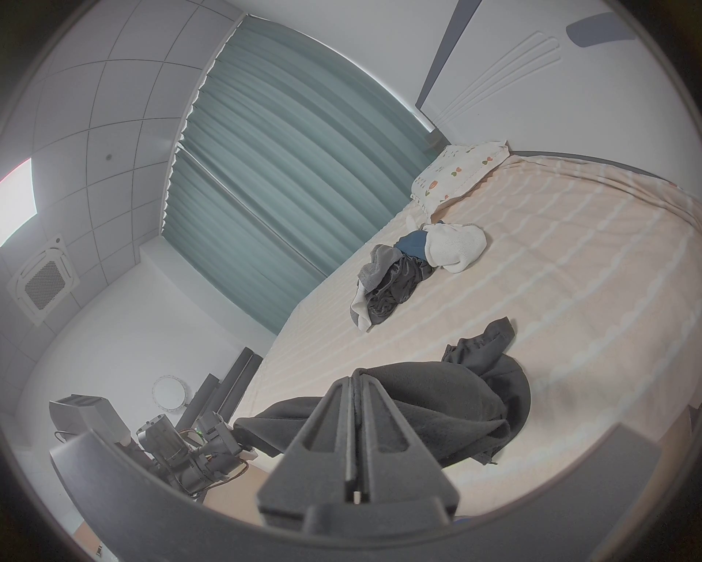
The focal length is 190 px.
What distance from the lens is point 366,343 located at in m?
0.53

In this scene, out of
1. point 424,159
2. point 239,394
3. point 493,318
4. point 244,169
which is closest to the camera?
point 493,318

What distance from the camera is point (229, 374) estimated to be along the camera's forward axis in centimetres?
220.5

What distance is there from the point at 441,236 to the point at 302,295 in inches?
86.66

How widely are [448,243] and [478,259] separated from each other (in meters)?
0.08

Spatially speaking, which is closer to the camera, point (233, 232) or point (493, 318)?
point (493, 318)

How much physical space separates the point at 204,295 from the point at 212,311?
285 millimetres

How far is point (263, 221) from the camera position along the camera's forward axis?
1.93m

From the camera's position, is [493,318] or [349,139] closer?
[493,318]

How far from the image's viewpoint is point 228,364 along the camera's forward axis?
2501 millimetres

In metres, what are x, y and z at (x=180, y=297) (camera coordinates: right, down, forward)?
(-2.626, 0.241, 2.304)

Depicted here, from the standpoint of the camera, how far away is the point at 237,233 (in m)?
2.08

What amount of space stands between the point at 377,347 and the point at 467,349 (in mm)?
262

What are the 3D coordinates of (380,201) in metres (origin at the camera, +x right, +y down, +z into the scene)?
(0.275, -0.722, 1.614)

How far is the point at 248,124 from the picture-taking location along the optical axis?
1.35 m

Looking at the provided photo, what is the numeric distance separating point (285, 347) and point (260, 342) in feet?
6.52

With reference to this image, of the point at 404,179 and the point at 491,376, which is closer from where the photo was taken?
the point at 491,376

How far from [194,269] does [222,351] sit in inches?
56.03

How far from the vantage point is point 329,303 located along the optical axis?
3.598ft

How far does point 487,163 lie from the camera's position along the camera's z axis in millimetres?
540

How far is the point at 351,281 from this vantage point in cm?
106.3

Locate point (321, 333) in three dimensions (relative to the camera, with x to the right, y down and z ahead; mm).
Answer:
(-131, 241, 852)

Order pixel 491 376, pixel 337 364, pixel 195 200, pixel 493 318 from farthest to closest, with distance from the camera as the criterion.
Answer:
pixel 195 200 → pixel 337 364 → pixel 493 318 → pixel 491 376
